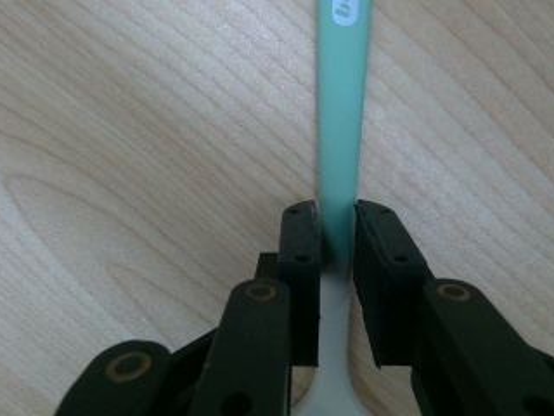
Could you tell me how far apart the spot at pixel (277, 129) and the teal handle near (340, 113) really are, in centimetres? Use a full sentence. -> The teal handle near (340, 113) lies at a distance from the spot at pixel (277, 129) of about 2.8 cm.
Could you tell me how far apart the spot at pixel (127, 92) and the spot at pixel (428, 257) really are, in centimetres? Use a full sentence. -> The spot at pixel (428, 257) lies at a distance from the spot at pixel (127, 92) of about 10.1 cm.
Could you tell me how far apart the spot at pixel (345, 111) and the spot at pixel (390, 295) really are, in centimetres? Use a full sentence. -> The spot at pixel (390, 295) lies at a distance from the spot at pixel (345, 111) of about 4.2 cm.
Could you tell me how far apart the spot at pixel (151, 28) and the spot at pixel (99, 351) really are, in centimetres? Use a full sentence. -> The spot at pixel (99, 351) lies at a distance from the spot at pixel (151, 28) of about 9.8 cm.
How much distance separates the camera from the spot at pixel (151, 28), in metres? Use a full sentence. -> In camera coordinates, the spot at pixel (151, 28) has a depth of 0.108 m.
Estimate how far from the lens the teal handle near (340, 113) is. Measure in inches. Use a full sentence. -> The camera sees the teal handle near (340, 113) at a depth of 3.4 in.
